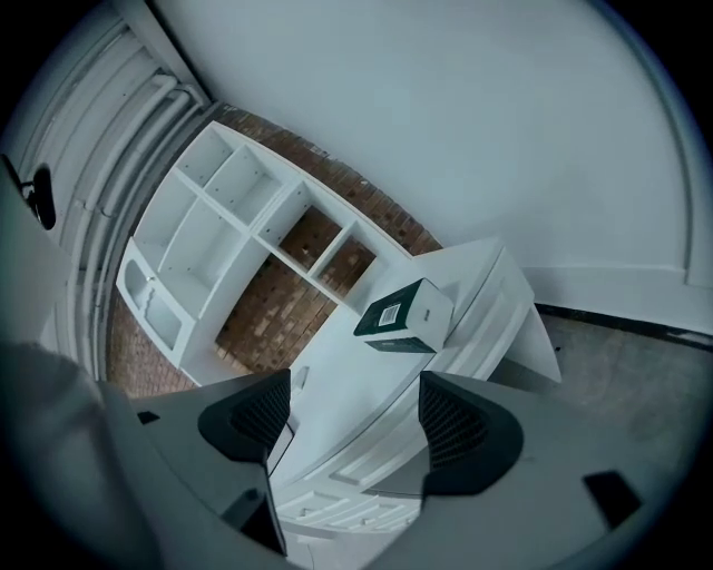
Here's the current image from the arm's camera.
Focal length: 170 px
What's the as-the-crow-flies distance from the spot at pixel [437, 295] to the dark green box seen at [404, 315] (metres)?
0.063 metres.
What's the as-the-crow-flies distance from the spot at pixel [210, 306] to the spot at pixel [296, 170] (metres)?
0.604 metres.
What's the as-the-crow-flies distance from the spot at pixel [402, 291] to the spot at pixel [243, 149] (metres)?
0.818 metres.
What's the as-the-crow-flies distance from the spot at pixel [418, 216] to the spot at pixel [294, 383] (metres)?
1.008 metres.
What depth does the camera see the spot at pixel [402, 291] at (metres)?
0.256 metres.
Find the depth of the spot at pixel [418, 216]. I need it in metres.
0.812 metres.
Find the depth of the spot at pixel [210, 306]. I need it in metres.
0.529 metres.
